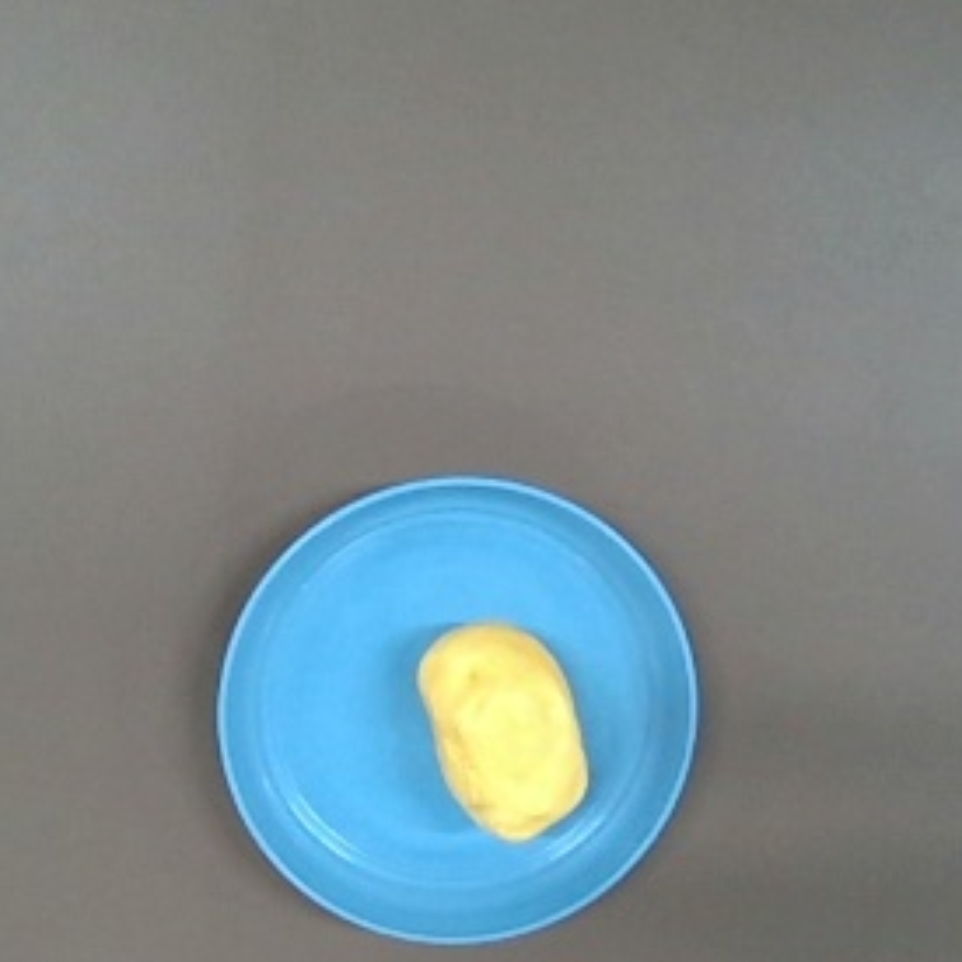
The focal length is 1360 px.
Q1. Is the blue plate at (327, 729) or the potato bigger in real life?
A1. The blue plate

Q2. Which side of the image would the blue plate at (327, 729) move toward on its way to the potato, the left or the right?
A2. Right

